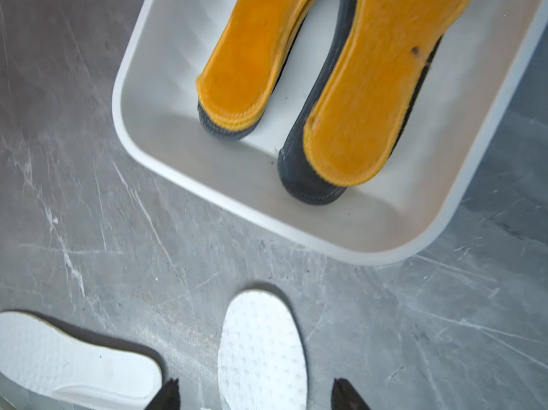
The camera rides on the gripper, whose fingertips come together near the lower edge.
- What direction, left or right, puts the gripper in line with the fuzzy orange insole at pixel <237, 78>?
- Left
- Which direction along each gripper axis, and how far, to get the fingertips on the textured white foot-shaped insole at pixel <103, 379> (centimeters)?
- Left by 15.5 cm, down by 15.9 cm, forward by 12.9 cm
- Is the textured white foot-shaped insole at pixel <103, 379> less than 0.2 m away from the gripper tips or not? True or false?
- False
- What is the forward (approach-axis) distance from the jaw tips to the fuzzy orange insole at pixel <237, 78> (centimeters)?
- 19.1 cm
